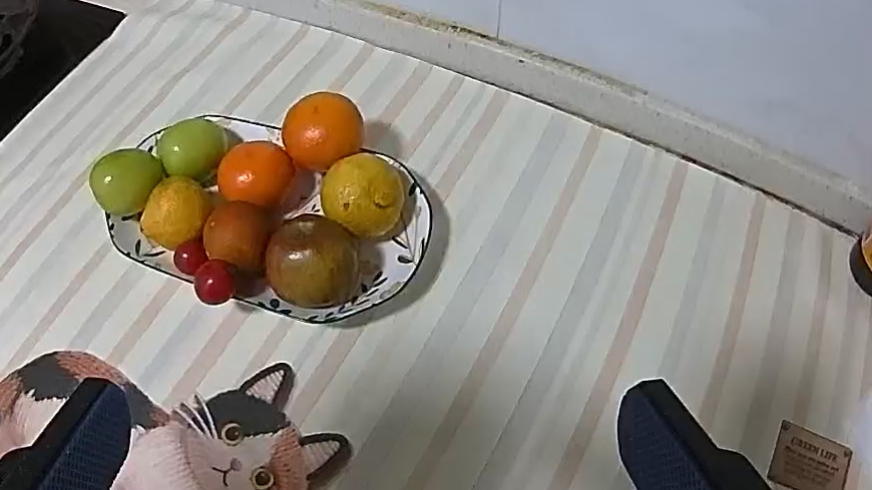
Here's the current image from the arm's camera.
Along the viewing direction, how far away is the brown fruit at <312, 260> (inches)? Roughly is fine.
The depth is 16 in.
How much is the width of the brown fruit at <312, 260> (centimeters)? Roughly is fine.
Close to 6 cm.
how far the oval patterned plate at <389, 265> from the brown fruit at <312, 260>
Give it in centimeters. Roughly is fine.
Approximately 7 cm.
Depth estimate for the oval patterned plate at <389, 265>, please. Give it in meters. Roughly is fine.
I'd say 0.46 m.
